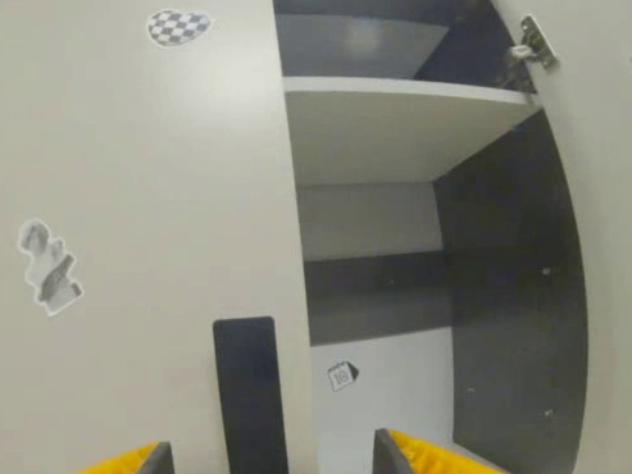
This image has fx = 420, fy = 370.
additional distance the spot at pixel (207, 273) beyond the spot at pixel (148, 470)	4.8 inches
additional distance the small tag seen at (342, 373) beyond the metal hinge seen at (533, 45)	8.3 inches
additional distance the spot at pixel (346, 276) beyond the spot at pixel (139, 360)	13.1 inches
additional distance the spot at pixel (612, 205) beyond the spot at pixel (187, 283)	1.7 inches
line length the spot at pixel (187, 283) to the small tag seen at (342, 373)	14.4 inches
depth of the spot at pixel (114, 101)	9.6 inches
